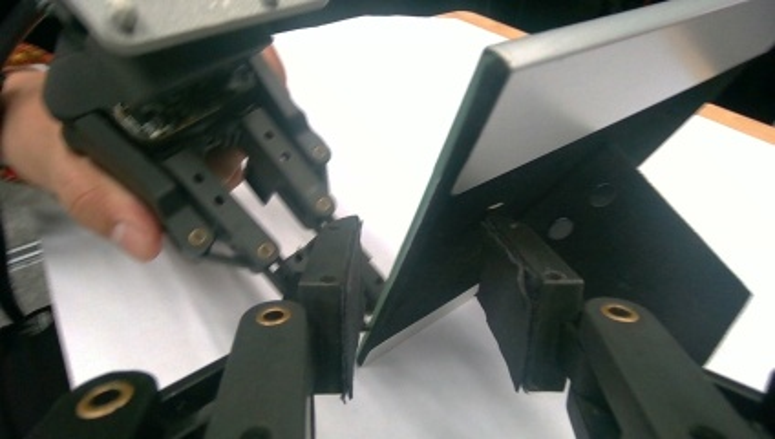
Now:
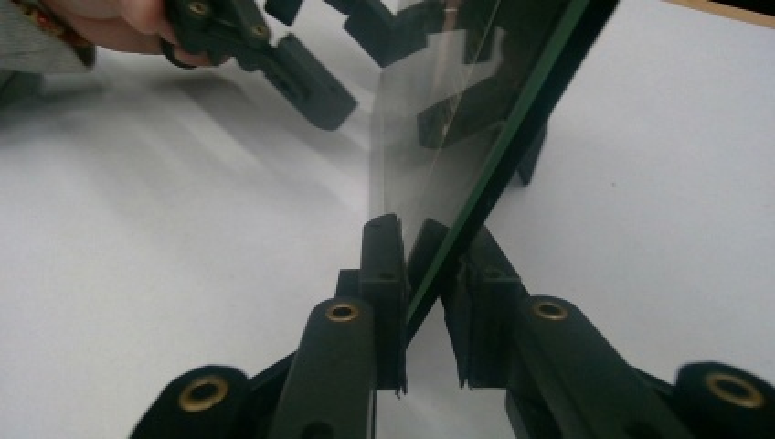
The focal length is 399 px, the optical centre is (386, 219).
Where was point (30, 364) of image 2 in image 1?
out of view
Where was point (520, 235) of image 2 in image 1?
hidden
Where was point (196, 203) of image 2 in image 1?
hidden
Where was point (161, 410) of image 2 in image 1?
on the gripper
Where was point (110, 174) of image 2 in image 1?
[220, 276]
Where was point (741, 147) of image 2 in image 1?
out of view
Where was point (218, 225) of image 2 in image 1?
hidden
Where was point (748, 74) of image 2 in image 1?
out of view
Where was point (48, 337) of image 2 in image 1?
out of view
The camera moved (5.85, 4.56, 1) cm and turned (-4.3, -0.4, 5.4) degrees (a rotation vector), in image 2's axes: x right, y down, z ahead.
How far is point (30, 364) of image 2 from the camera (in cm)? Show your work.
In image 1: out of view, so can't triangulate
Depth ≈ 13.9 cm
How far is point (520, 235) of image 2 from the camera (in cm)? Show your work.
In image 1: hidden, so can't triangulate
Depth ≈ 17.5 cm
